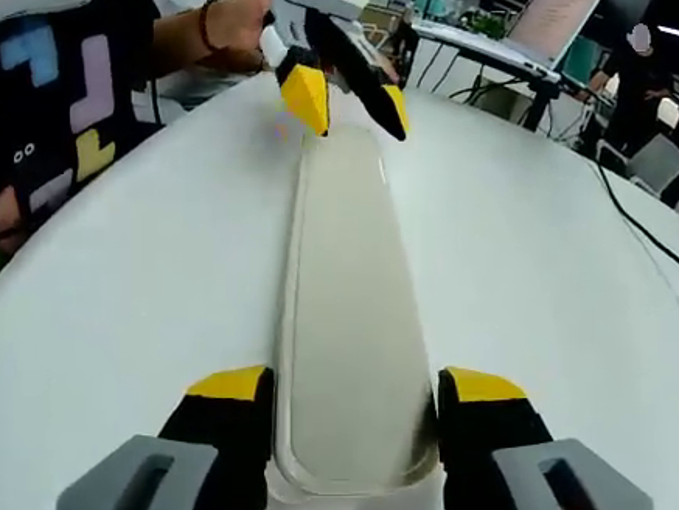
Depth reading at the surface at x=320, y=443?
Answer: 0.091 m
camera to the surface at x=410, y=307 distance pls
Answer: 0.138 m
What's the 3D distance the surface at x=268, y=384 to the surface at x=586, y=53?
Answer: 1.868 m
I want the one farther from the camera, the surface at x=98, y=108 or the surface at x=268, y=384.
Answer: the surface at x=98, y=108
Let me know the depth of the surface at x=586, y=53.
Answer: 1.045 m
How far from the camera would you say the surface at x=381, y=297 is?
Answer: 0.140 m
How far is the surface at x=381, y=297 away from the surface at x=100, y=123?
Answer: 0.236 m
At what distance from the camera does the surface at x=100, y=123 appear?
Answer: 0.185 m
